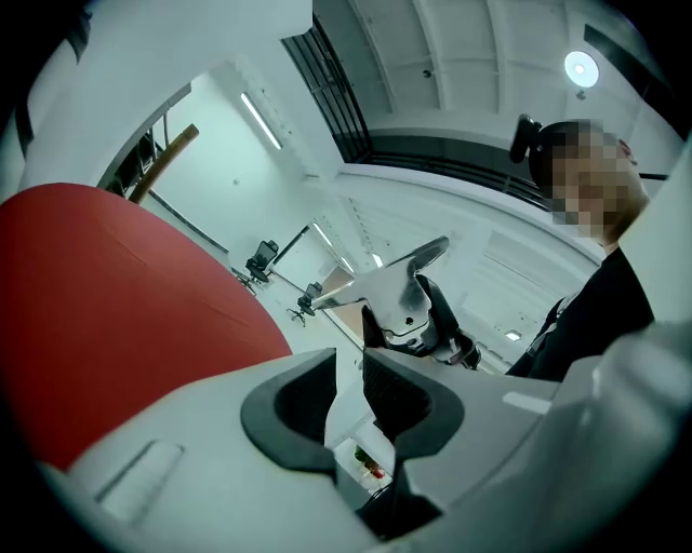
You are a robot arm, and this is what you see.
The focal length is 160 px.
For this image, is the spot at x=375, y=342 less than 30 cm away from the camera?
yep
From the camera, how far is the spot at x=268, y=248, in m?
3.487 m
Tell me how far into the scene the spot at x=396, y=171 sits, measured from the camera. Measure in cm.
204.1 cm
